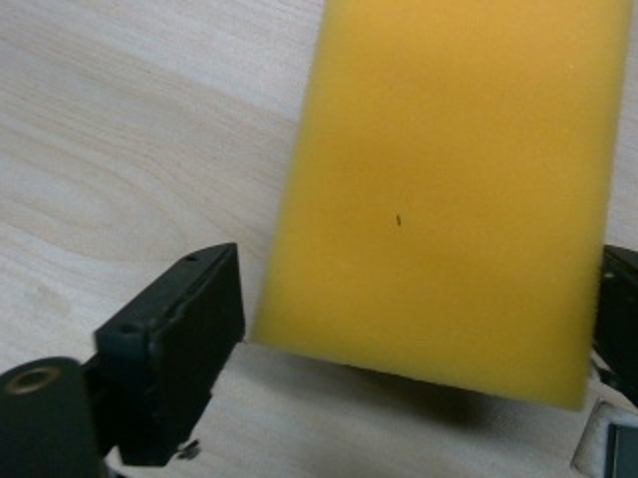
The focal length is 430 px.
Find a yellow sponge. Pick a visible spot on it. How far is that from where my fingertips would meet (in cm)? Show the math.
Where the fingertips would meet: at (408, 271), depth ~ 11.2 cm
Yellow sponge: at (431, 275), depth ~ 8.9 cm
Forward = object depth - fingertip depth = 8.9 - 11.2 = -2.3 cm
Right of the fingertips ~ 0.3 cm
Down from the fingertips ~ -0.1 cm
Distance = sqrt(forward**2 + right**2 + down**2) = sqrt((-2.3)**2 + 0.3**2 + (-0.1)**2) = 2.3 cm
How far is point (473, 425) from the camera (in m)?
0.117
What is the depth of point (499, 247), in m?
0.089
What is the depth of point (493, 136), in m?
0.092
